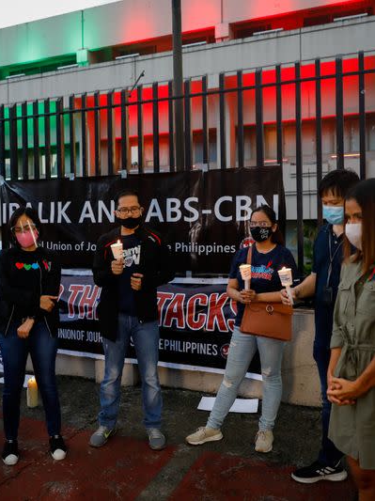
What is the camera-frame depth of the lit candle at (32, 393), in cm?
525.4
